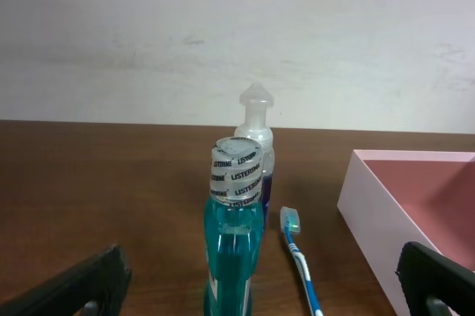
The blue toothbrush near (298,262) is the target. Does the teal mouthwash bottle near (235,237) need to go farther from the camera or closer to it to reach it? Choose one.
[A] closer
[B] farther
[B]
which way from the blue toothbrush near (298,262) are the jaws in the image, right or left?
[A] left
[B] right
[A]
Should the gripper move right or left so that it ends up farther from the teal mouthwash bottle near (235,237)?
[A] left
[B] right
[B]
